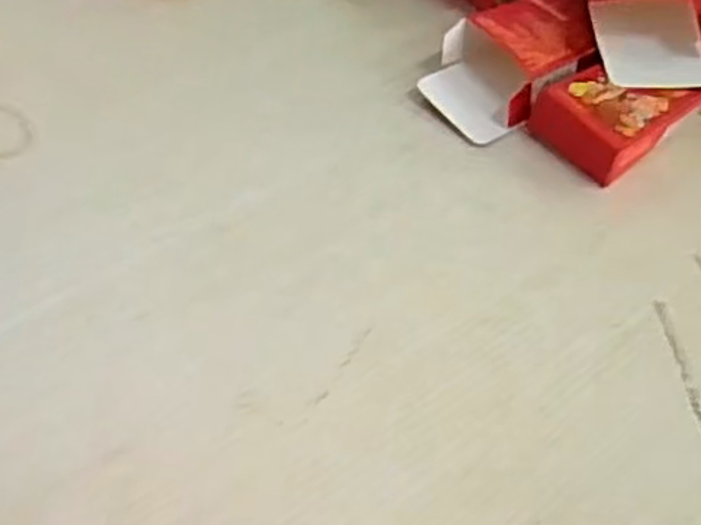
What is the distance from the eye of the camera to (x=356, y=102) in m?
0.628

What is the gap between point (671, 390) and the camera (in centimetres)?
49.9

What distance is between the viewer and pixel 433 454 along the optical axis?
1.523ft

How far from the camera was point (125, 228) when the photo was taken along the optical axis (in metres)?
0.555

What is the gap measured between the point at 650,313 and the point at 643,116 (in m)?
0.134

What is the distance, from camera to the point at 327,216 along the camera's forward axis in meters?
0.559

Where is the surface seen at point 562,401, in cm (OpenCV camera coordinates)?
(11.3, 7.3, 49.0)

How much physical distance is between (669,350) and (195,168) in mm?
310

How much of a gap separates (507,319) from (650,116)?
17.4cm

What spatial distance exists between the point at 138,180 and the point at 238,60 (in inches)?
5.08

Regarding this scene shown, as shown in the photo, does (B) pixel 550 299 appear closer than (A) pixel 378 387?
No

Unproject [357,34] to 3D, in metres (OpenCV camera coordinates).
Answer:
(0.006, -0.174, 0.679)

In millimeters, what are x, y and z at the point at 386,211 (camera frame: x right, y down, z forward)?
(23, -32, 566)

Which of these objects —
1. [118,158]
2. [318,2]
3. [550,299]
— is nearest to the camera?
[550,299]

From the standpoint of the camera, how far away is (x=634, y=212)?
22.89 inches

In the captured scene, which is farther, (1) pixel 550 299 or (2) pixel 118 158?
(2) pixel 118 158

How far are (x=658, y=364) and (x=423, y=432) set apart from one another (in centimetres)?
14.3

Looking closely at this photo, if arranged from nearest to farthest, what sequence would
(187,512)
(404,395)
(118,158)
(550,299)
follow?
(187,512)
(404,395)
(550,299)
(118,158)

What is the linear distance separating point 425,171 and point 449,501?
22.4 cm

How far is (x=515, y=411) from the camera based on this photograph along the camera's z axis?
0.483 meters

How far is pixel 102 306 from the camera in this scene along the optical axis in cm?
51.5

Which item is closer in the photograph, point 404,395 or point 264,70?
point 404,395

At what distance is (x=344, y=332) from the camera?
0.505m
